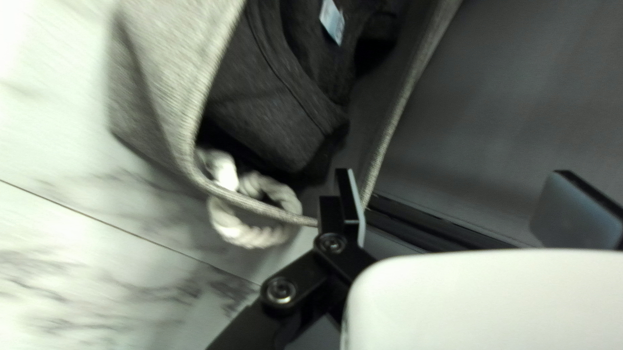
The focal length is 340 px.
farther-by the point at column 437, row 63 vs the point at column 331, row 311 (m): 0.39
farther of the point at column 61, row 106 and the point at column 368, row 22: point at column 368, row 22
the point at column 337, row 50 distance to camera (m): 0.29
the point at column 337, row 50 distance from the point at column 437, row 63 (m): 0.28
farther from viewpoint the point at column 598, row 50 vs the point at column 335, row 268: point at column 598, row 50
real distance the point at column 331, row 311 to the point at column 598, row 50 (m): 0.46
